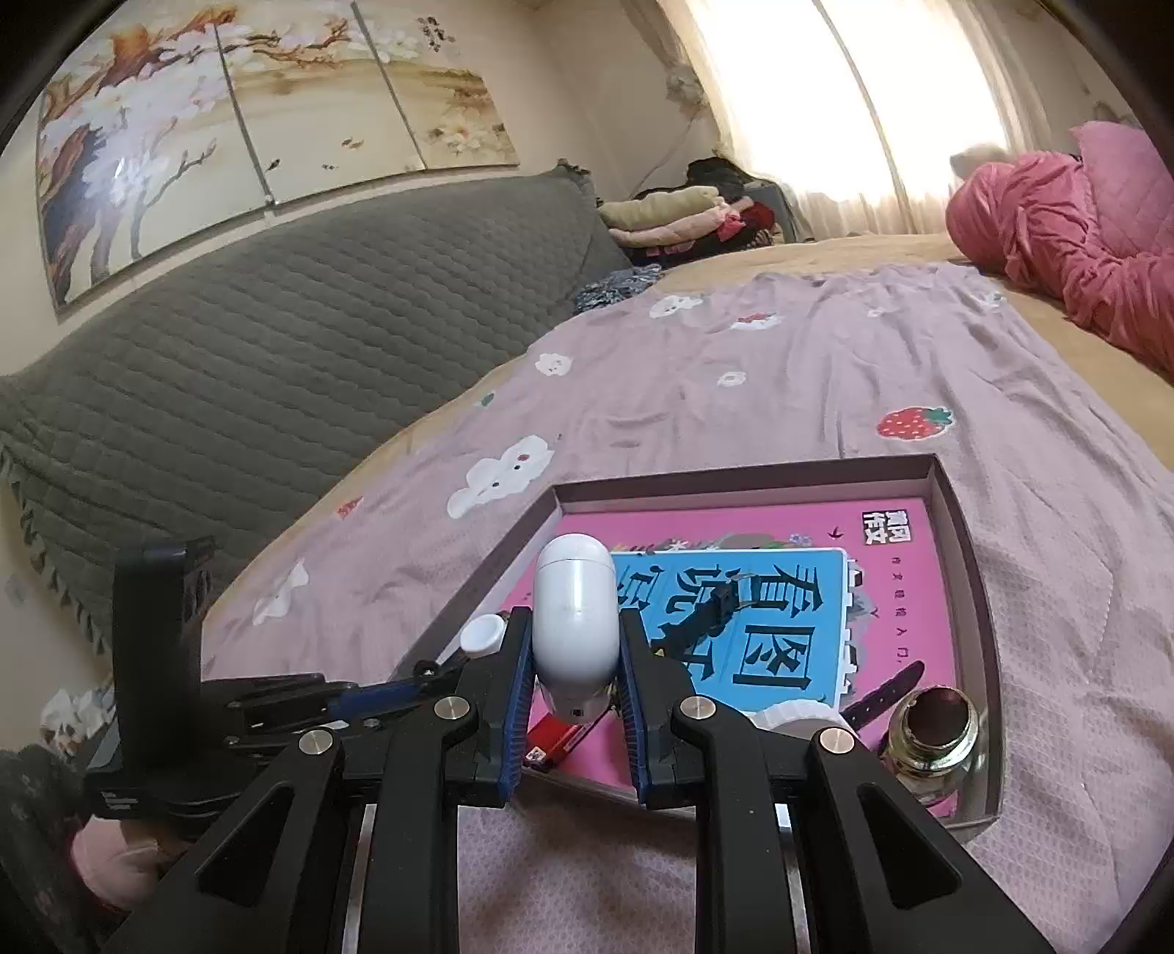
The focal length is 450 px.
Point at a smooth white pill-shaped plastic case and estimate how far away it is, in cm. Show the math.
Location: (574, 624)
Endpoints: (531, 630), (619, 630)
Span in the image = 619 - 531 = 88 px
True span ≈ 2.0 cm
Distance from the camera = focal length · true span / span in the image = 450 · 2.0 / 88 = 10.2 cm
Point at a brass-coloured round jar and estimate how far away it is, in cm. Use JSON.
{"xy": [936, 734], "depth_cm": 10.2}
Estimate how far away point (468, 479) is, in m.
0.522
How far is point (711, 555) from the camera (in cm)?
27.9
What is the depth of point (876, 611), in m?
0.190
